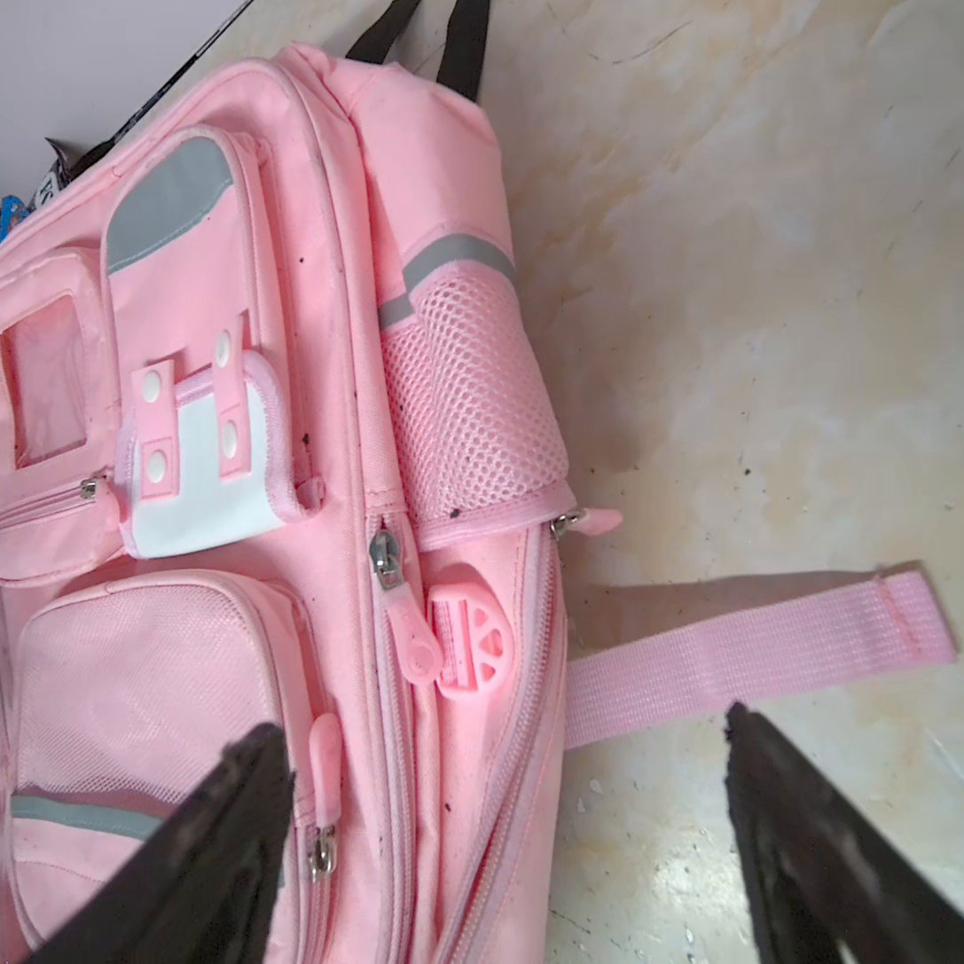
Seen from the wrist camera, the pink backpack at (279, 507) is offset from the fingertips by 3.2 in left.
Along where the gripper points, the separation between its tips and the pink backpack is 4.4 in.
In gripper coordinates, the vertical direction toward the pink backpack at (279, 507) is down.
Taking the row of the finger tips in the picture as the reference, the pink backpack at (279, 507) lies above it.
